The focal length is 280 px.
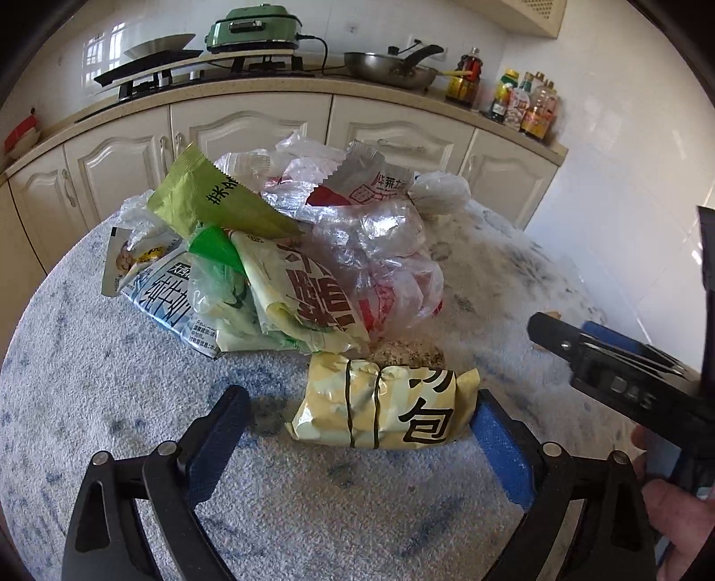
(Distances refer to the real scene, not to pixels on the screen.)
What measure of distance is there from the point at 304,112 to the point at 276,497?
0.684m

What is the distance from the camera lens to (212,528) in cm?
9.1

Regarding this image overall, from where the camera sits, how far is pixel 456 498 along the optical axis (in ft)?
0.401

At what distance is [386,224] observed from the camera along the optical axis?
0.506 feet

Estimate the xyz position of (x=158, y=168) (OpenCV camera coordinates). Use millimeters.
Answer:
(-511, -371, 511)

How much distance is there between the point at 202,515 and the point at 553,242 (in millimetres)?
1104

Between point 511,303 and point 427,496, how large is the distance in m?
0.181

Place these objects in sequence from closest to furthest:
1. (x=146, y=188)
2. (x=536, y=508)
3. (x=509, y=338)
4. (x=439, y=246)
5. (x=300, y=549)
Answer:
(x=536, y=508), (x=300, y=549), (x=509, y=338), (x=439, y=246), (x=146, y=188)

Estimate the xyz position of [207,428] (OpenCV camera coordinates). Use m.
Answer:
(-0.051, 0.039, 0.080)

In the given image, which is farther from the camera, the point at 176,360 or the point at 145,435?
the point at 176,360

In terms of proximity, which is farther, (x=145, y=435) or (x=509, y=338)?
(x=509, y=338)

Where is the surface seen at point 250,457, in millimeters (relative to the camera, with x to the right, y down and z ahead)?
(-54, 71, 120)

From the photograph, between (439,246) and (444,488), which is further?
(439,246)

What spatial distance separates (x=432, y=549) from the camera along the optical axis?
103 millimetres

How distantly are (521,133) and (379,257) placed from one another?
0.887 m

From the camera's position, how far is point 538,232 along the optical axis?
869 millimetres

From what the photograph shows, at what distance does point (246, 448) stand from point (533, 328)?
0.186m

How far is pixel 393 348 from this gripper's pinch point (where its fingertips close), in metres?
0.031

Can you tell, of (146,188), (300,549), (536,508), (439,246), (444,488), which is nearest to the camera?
(536,508)

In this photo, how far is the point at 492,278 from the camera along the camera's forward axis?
244 millimetres

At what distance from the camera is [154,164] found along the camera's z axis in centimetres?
49.6

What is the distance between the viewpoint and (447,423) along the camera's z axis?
11.2 cm

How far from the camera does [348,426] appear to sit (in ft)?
0.372

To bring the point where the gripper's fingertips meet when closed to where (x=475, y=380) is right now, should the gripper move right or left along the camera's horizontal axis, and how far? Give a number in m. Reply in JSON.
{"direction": "right", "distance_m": 0.053}

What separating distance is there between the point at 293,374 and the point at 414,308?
7.8cm

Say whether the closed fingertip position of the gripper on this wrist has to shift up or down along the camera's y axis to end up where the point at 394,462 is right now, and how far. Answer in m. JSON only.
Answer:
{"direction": "down", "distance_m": 0.042}

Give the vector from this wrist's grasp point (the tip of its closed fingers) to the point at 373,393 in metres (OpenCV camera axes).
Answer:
(0.007, -0.002, -0.016)
